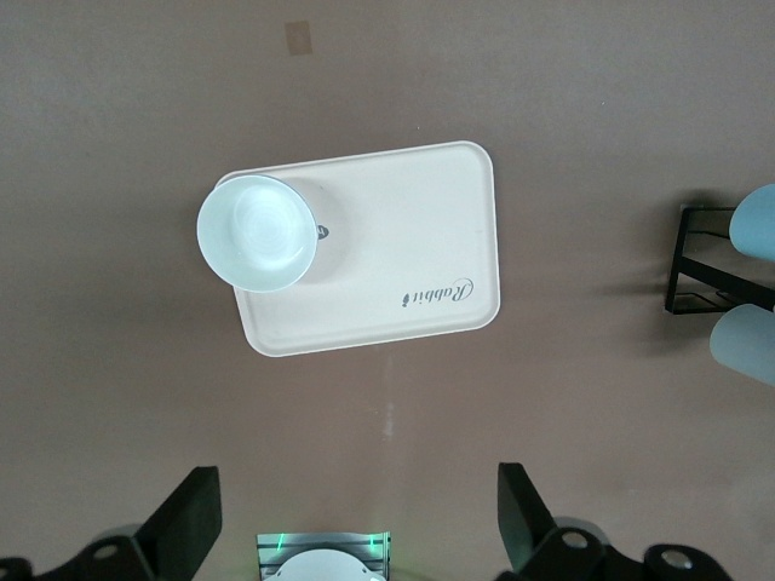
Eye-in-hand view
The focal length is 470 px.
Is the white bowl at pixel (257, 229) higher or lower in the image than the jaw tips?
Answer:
In the image, the white bowl at pixel (257, 229) appears higher than the jaw tips.
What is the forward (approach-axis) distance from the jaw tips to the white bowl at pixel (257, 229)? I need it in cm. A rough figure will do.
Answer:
That'd be 35 cm.
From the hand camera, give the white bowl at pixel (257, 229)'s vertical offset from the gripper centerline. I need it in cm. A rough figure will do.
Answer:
Should be 10 cm up.
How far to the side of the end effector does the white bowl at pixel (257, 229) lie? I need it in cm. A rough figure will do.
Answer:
14 cm to the left to line up with the white bowl at pixel (257, 229).
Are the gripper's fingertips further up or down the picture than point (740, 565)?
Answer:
The gripper's fingertips are further up in the picture.
